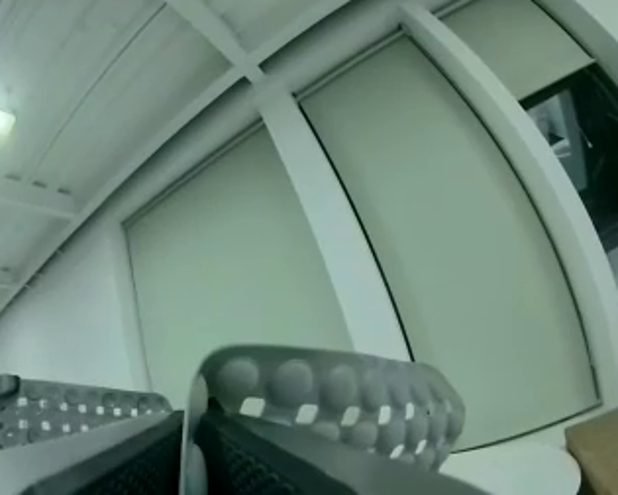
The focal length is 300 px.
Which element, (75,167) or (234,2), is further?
(75,167)

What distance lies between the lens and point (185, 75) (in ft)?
5.648

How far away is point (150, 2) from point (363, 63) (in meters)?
1.314

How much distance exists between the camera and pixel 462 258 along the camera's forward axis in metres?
1.426

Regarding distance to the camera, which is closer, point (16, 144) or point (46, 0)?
point (46, 0)

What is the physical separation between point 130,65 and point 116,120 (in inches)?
18.91

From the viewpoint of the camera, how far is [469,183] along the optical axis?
4.853 ft

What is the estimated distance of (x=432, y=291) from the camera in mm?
1433

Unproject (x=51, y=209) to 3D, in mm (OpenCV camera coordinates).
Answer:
(-2126, -363, 1861)

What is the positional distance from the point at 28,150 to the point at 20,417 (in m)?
2.344

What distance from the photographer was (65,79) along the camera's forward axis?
1.249 metres

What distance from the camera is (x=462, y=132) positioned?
5.041ft

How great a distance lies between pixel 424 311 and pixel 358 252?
424mm

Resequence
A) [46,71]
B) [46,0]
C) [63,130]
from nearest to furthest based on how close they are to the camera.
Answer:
[46,0] → [46,71] → [63,130]

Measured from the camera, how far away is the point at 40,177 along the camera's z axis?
5.672 feet

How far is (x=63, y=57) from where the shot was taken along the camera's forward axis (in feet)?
3.707

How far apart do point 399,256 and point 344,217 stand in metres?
0.338

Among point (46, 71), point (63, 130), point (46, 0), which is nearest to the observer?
point (46, 0)

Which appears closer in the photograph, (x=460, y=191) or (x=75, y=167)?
(x=460, y=191)

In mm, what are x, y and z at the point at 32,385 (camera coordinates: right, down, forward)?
(-303, 166, 218)

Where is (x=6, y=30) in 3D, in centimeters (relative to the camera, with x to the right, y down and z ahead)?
(-139.2, -118.6, 78.3)

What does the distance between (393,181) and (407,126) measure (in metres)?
0.331

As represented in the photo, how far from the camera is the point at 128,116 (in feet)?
5.775
